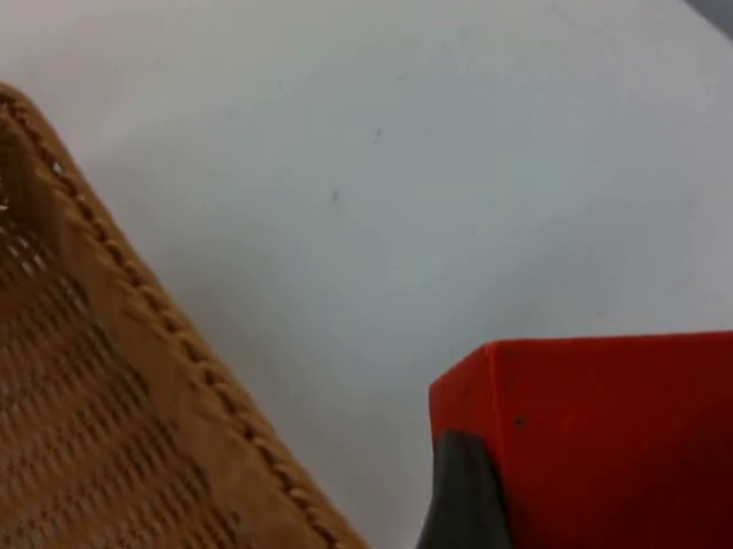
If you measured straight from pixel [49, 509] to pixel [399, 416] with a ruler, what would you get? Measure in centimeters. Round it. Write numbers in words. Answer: twenty centimetres
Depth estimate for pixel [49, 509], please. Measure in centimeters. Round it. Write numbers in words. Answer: thirty-five centimetres
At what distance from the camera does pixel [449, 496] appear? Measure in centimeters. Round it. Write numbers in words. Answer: nine centimetres
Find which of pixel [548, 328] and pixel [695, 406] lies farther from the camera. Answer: pixel [548, 328]
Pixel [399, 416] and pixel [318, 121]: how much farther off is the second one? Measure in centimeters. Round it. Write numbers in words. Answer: seven centimetres
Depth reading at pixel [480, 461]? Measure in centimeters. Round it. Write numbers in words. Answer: ten centimetres
